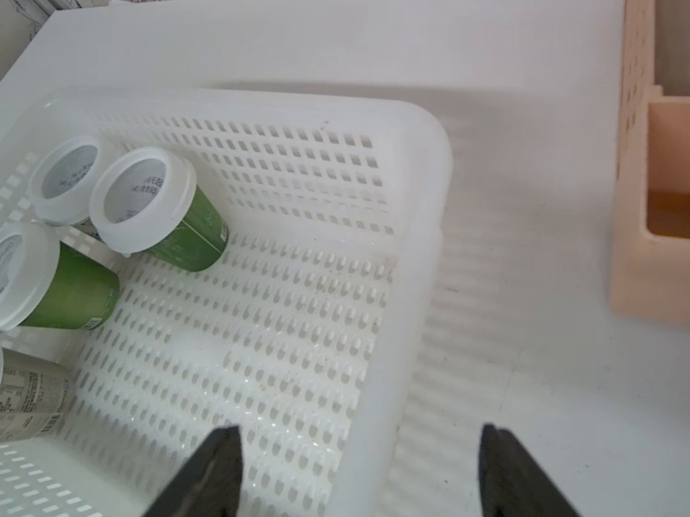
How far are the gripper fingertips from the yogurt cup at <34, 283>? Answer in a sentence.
The straight-line distance between the gripper tips and the yogurt cup at <34, 283> is 28.3 centimetres.
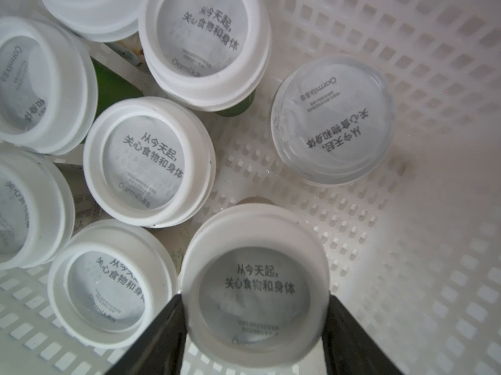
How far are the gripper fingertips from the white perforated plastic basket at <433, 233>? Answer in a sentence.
The straight-line distance between the gripper tips and the white perforated plastic basket at <433, 233> is 13.6 centimetres.
